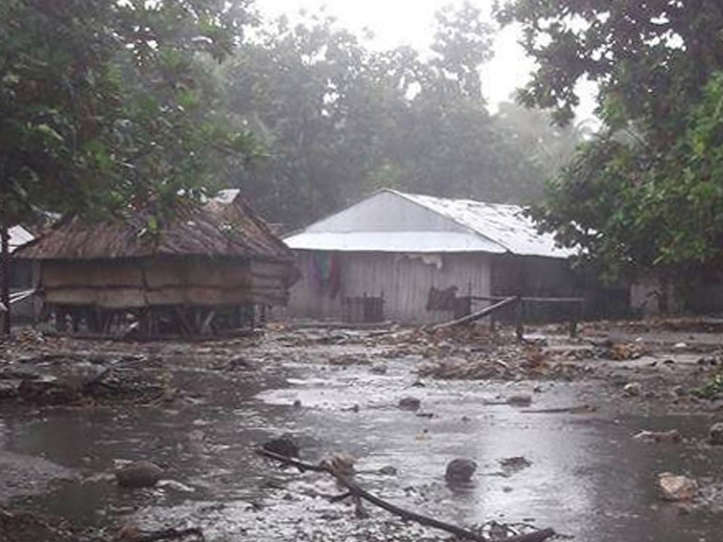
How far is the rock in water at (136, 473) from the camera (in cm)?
775.8
